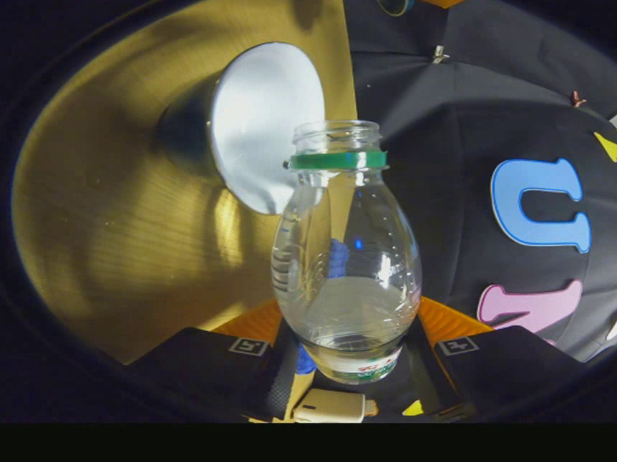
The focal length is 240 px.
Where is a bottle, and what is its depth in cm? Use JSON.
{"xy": [348, 262], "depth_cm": 8.3}
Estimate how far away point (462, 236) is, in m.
0.561
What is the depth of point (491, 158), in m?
0.594
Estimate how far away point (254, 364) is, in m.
0.064
